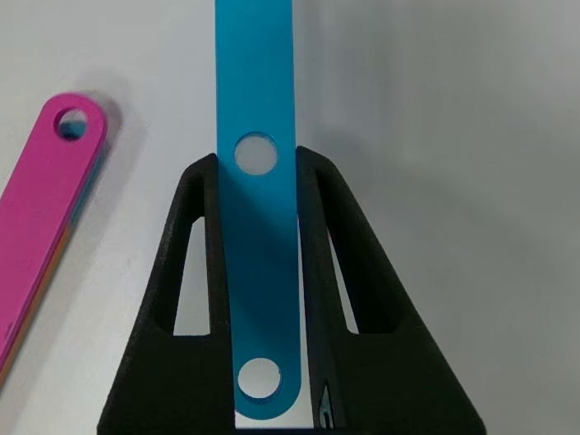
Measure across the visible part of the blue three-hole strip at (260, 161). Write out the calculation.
Real size ≈ 2.3 cm
Edges: (219, 163), (294, 160)
Size in pixels = √((294 − 219)² + (163 − 160)²) = 75 px
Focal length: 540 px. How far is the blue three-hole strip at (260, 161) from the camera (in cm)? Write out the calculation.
Distance from the camera = focal length × real size ÷ size in pixels = 540 × 2.3 ÷ 75 = 16.6 cm
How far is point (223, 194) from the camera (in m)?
0.16
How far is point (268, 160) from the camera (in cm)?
16.5
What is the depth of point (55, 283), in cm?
15.9
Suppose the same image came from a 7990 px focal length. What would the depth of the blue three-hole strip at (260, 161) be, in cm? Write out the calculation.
Distance from the camera = focal length × real size ÷ size in pixels = 7990 × 2.3 ÷ 75 = 245.0 cm
